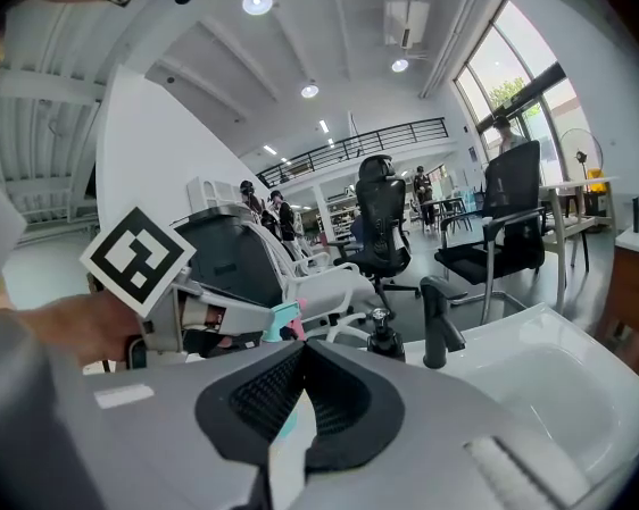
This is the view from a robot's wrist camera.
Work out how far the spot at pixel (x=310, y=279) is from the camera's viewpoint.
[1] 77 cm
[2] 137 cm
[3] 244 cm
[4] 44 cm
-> 1
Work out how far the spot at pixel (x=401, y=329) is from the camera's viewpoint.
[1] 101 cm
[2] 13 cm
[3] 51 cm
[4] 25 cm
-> 1
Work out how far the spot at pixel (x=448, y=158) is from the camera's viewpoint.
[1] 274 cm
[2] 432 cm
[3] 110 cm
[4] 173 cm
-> 2
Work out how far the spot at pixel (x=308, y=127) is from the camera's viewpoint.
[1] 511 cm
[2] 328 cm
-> 1
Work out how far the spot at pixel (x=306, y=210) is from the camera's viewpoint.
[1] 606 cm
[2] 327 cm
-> 1
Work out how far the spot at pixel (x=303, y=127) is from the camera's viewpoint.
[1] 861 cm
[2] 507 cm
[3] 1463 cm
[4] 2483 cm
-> 2
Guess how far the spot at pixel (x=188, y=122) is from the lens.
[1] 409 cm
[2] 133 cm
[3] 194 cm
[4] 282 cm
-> 3
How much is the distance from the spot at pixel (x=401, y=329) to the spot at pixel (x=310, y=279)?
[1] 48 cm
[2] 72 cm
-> 2
